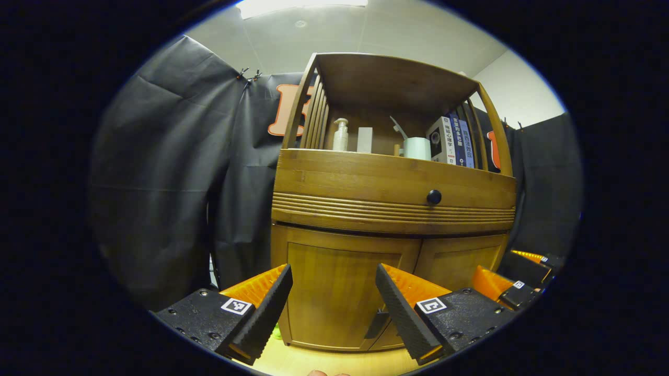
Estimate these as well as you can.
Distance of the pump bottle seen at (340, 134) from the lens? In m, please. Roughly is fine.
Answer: roughly 0.48 m
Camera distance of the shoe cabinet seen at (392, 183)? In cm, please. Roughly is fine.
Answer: roughly 25 cm
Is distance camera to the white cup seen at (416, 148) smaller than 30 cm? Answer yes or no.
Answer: no
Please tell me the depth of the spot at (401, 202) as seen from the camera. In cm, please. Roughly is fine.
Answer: roughly 24 cm
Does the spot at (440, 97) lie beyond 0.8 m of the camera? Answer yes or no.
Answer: no
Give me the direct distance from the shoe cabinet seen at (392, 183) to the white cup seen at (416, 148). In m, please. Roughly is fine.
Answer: roughly 0.20 m
